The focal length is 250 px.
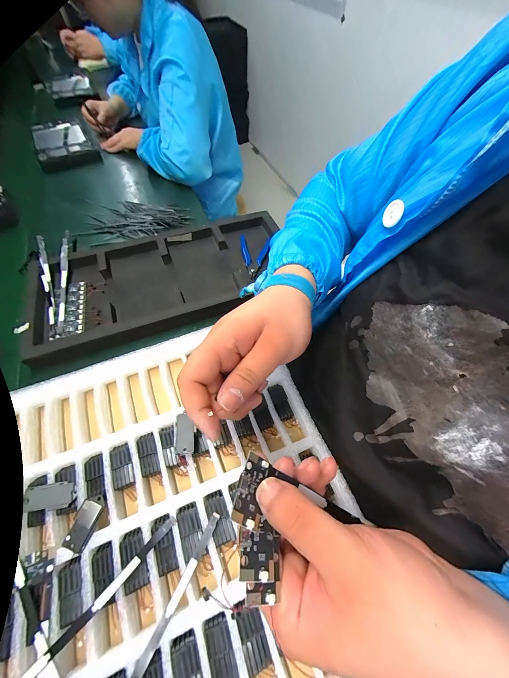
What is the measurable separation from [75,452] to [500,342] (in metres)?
0.355

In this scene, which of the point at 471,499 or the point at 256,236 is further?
the point at 256,236

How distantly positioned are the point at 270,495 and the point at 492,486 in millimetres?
138

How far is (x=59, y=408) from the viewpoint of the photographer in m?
0.283

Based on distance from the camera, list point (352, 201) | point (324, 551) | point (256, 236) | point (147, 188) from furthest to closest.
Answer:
point (147, 188) > point (256, 236) > point (352, 201) > point (324, 551)

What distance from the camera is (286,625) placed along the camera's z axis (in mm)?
123

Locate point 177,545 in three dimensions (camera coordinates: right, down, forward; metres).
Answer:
(-0.066, 0.178, 0.217)

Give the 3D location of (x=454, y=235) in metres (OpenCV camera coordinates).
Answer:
(0.133, -0.069, 0.168)

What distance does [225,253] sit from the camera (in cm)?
51.9

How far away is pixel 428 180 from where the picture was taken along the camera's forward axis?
18.0 cm

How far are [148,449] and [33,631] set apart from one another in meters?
0.137

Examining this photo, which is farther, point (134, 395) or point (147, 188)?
point (147, 188)

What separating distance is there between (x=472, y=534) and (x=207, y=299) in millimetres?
391

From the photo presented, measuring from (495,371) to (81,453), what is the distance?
13.59 inches

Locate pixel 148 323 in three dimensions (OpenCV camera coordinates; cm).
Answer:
(-16.9, -2.5, 40.2)

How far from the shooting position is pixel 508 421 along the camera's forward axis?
14.7cm

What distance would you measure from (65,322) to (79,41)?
1.170 m

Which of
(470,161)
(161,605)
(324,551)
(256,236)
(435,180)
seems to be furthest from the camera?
(256,236)

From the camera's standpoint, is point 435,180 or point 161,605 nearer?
point 435,180

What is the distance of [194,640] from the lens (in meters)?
0.189

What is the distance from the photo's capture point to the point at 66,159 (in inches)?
26.91

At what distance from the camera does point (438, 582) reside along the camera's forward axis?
122 mm

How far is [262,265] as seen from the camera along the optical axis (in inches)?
19.66
